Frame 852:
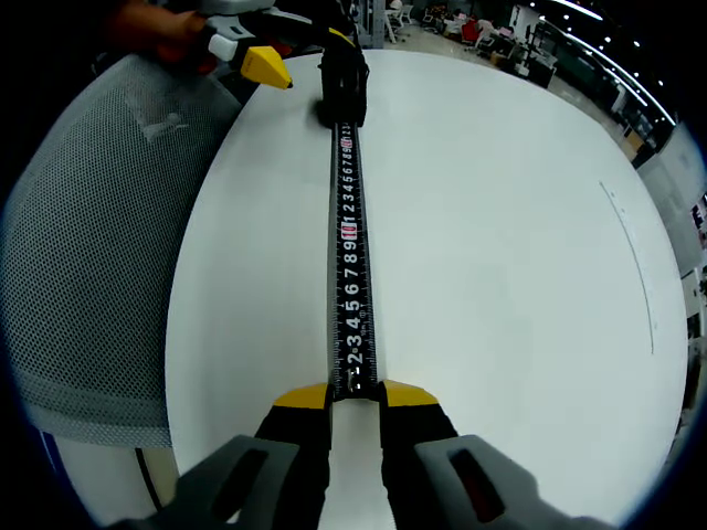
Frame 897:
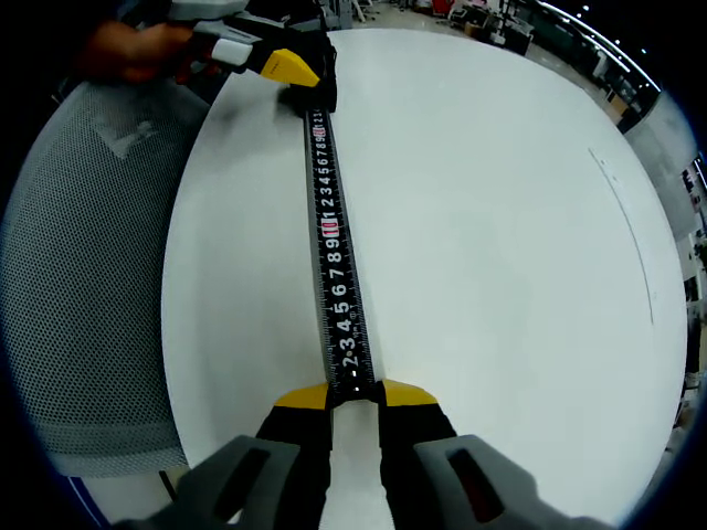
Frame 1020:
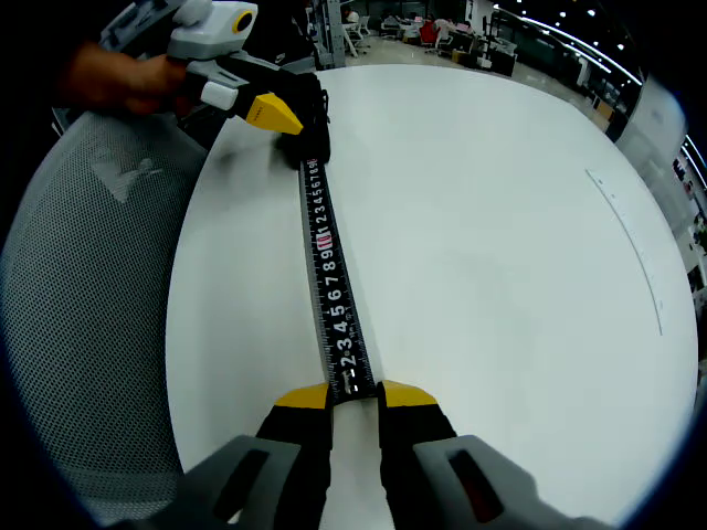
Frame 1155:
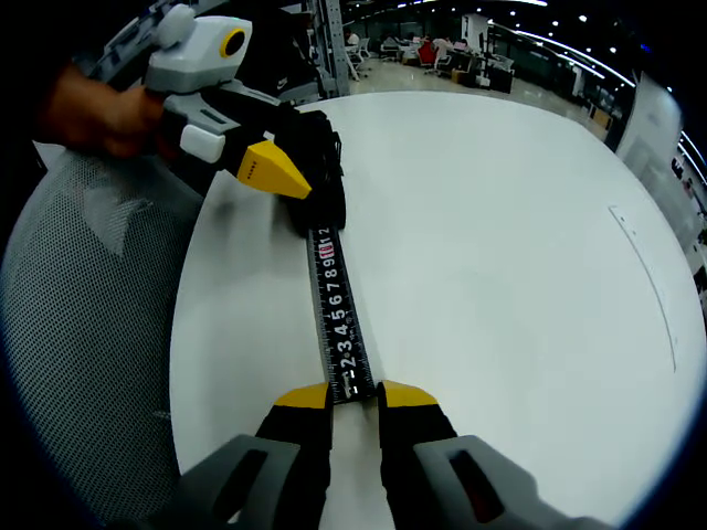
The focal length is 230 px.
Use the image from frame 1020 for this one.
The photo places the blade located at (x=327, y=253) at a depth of 15.8 cm.
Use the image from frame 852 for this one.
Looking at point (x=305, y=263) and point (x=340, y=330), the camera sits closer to point (x=340, y=330).
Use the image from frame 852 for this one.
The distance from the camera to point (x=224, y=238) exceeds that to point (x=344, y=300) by 3.6 cm.
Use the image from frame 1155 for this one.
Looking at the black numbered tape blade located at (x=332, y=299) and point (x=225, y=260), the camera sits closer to the black numbered tape blade located at (x=332, y=299).
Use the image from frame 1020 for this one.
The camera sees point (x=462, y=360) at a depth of 13.0 cm.
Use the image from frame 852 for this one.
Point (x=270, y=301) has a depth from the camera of 14.9 cm.
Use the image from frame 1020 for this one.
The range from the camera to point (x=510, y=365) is 12.4 cm.
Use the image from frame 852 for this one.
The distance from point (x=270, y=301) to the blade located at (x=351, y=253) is 6.3 cm.
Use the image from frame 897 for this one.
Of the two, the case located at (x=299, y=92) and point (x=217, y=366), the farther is the case located at (x=299, y=92).
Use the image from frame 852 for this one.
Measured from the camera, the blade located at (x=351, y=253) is 14.7 cm away.
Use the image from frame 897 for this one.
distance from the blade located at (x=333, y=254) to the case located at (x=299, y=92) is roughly 17.1 cm
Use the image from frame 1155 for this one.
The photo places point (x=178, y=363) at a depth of 14.0 cm.
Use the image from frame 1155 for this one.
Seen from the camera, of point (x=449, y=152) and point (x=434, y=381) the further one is point (x=449, y=152).
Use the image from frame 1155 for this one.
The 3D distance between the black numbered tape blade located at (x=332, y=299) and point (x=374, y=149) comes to 20.8 cm.
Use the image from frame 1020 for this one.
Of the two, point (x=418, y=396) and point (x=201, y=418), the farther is point (x=201, y=418).
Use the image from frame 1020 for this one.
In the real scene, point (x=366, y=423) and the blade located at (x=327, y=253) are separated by 11.3 cm, point to point.
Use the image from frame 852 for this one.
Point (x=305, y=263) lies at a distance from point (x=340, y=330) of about 5.7 cm.
